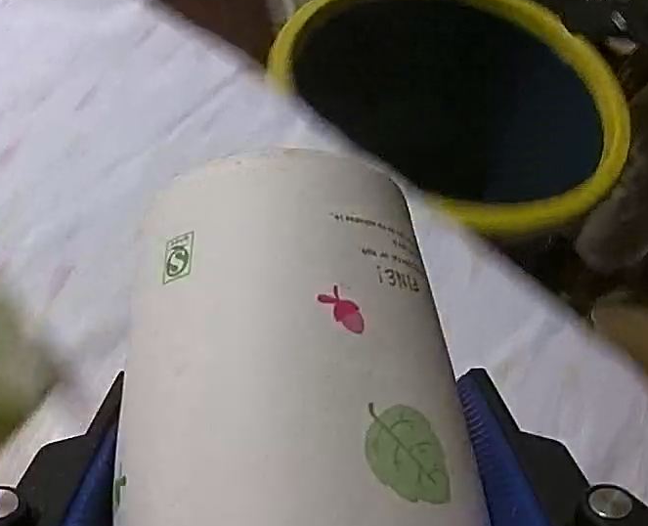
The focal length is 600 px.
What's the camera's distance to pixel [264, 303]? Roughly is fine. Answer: 4 inches
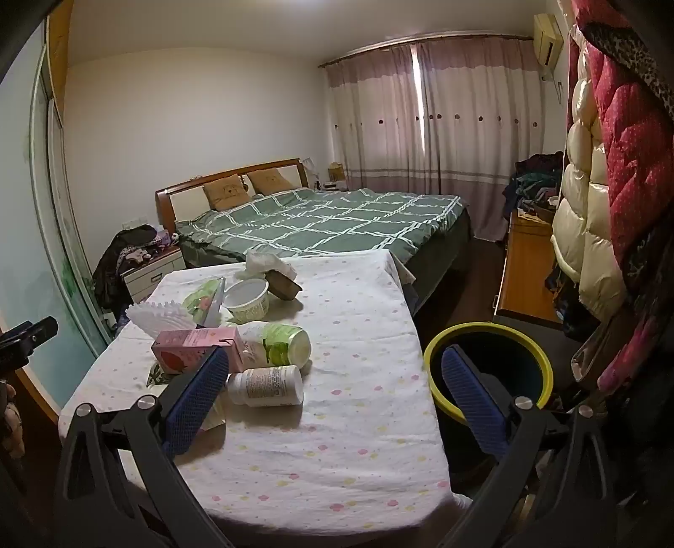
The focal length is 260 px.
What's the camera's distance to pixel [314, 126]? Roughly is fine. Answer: 134 inches
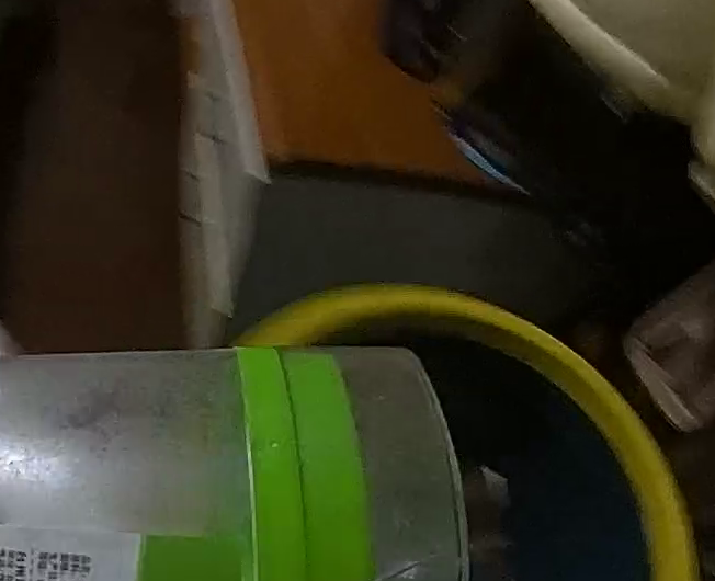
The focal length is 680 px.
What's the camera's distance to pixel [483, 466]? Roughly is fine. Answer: 14 inches
